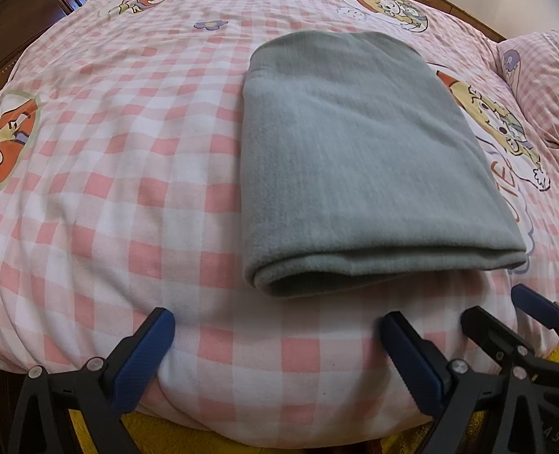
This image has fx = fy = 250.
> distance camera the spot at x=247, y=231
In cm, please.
8.2 cm
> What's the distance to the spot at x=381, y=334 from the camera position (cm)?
9.7 cm
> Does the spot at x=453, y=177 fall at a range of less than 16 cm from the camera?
yes
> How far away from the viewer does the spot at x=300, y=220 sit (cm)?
7.5 cm
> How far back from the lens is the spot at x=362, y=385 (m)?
0.090 m
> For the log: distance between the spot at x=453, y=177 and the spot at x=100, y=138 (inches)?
8.5 in
